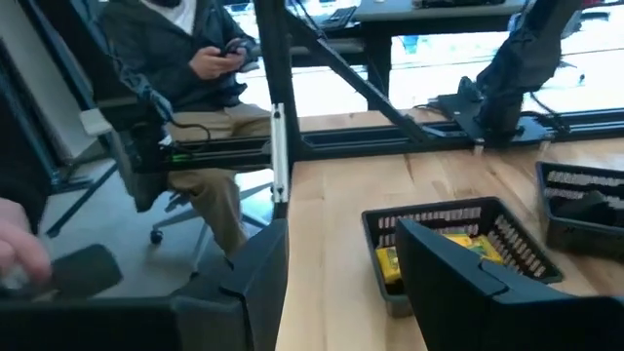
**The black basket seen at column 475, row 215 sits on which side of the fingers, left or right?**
Should be right.

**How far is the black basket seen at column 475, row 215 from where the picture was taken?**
About 14.0 inches.

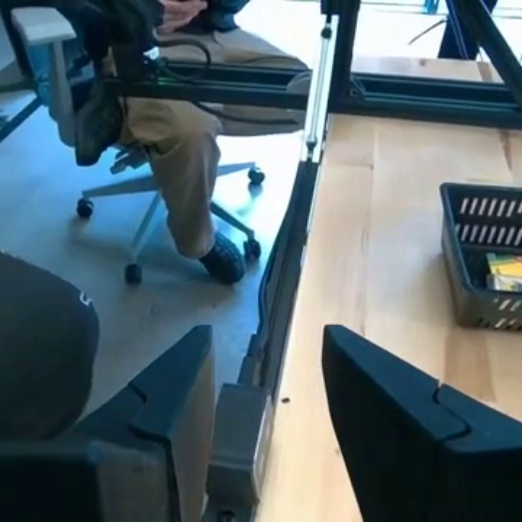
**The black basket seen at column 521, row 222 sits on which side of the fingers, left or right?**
Should be right.

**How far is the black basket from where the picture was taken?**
About 14.3 inches.

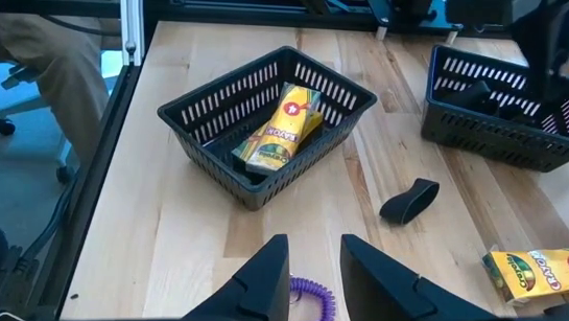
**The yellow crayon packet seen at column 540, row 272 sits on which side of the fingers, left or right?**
Should be right.

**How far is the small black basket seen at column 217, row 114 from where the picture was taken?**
About 12.1 inches.

